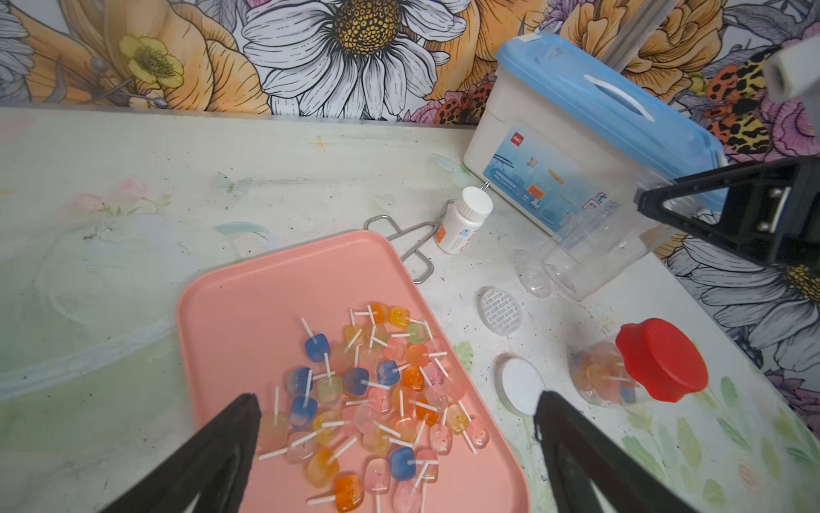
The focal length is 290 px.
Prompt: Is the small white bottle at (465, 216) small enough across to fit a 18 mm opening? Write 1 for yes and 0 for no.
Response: 0

